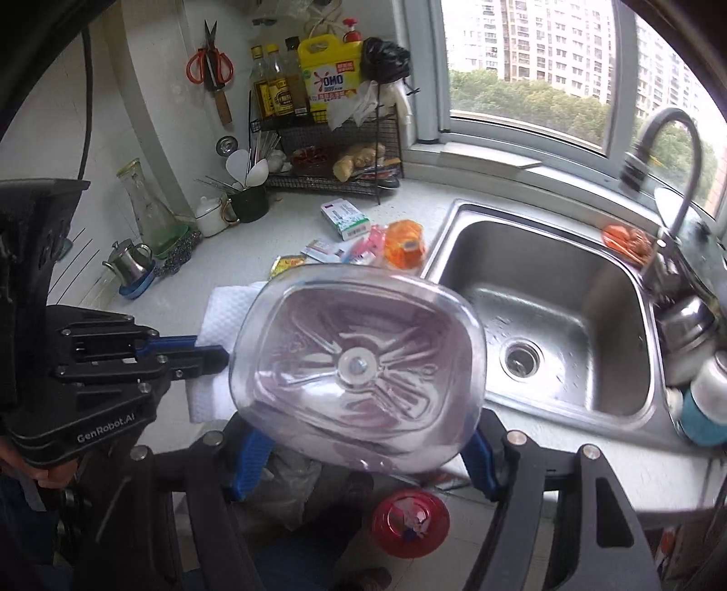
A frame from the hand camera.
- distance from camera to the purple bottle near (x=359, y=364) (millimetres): 85
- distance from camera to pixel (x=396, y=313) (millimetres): 86
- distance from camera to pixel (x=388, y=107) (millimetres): 431
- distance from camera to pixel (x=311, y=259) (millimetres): 452
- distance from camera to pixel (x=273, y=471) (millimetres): 736
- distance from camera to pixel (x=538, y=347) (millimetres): 497
